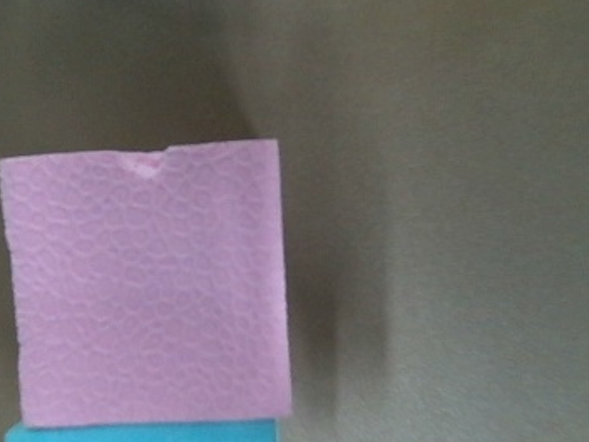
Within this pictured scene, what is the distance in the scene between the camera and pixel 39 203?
0.453 feet

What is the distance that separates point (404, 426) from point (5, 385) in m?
0.125

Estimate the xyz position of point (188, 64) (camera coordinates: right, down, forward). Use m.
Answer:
(-0.032, -0.047, 0.198)

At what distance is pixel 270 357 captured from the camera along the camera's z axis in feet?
0.450

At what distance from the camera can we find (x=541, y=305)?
0.203 metres

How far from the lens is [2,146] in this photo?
0.638 ft

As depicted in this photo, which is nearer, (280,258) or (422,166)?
(280,258)

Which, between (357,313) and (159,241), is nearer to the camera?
(159,241)

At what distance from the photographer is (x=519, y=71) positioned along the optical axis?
20.4 centimetres

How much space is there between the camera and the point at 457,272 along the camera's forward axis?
0.661 ft

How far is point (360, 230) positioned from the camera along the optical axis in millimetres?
200

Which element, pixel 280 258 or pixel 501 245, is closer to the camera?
pixel 280 258

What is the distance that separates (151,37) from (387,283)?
0.103m

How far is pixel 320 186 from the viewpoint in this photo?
0.655 ft

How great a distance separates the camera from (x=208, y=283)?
137 mm

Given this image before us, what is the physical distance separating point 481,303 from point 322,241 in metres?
0.053

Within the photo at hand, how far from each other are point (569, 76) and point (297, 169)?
0.087 m

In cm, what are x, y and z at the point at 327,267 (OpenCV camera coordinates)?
(1.0, 1.4, 19.9)

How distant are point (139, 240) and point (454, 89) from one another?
0.368ft

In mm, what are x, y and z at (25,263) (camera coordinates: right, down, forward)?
(-58, 9, 137)

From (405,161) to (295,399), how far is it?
8.0cm
